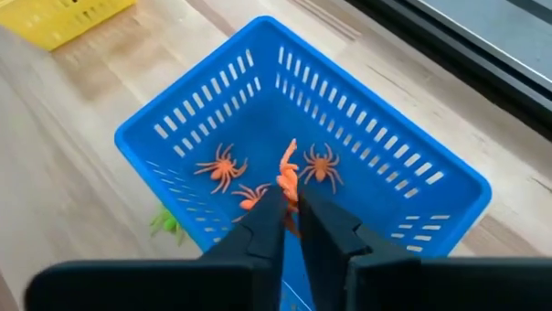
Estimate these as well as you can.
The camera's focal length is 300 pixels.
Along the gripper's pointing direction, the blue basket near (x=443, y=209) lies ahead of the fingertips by 3 cm.
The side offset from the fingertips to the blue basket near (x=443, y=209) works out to 8 cm to the right.
